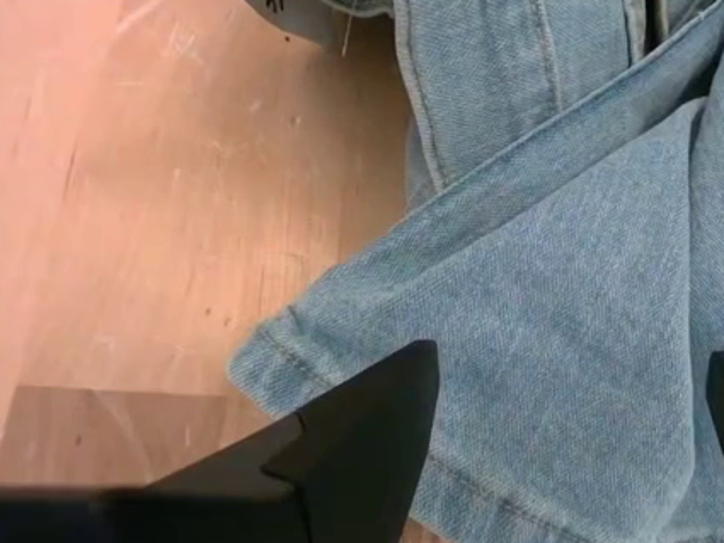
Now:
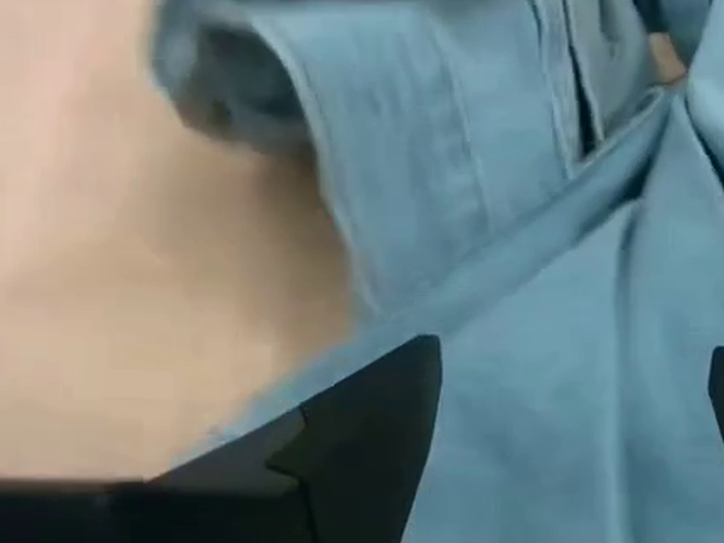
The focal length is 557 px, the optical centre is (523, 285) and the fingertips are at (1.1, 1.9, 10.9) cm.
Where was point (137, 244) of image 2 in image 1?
[198, 130]
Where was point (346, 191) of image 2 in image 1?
[418, 59]
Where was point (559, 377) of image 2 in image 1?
[627, 261]
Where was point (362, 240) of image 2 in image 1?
[429, 113]
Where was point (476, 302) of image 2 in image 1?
[538, 183]
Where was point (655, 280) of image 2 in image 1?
out of view
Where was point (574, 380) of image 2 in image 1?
[644, 265]
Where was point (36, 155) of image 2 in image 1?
[92, 32]
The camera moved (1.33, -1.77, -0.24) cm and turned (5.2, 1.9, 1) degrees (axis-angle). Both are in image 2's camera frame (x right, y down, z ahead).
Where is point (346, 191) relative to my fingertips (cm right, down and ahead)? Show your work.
In image 1: (418, 59)
Lens distortion: small
Without the rotation = (418, 59) rotated by (-5.2, -1.9, -1) degrees = (399, 117)
Parallax in y = 117 - 191 = -74 px
Pixels from centre = 117 - 285 = -168 px
Depth = (focal length * move down - pixels from centre * move ahead) / parallax = (557 * (-1.77) - (-168) * (-0.24)) / (-74) = (-985.89 - 40.32) / (-74) = -1026.21 / (-74) = 13.9 cm
Right of the camera = (x - centre x) * depth / focal length = (346 - 523) * 13.9 / 557 = -4.4 cm
Down from the camera = (y - centre y) * depth / focal length = (191 - 285) * 13.9 / 557 = -2.3 cm
Offset = (right, down, depth) - fingertips = (-4.4, -2.3, 13.9) - (1.1, 1.9, 10.9) = (-5.5, -4.2, 3.0) cm
Is that point where the fingertips would close? no
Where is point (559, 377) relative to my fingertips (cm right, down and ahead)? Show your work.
In image 1: (627, 261)
Lens distortion: small
Without the rotation = (627, 261) rotated by (-5.2, -1.9, -1) degrees = (608, 310)
Parallax in y = 310 - 377 = -67 px
Pixels from centre = 310 - 285 = 25 px
Depth = (focal length * move down - pixels from centre * move ahead) / parallax = (557 * (-1.77) - 25 * (-0.24)) / (-67) = (-985.89 - (-6)) / (-67) = -979.89 / (-67) = 14.6 cm
Right of the camera = (x - centre x) * depth / focal length = (559 - 523) * 14.6 / 557 = 0.9 cm
Down from the camera = (y - centre y) * depth / focal length = (377 - 285) * 14.6 / 557 = 2.4 cm
Offset = (right, down, depth) - fingertips = (0.9, 2.4, 14.6) - (1.1, 1.9, 10.9) = (-0.2, 0.5, 3.7) cm
Is that point where the fingertips would close? no
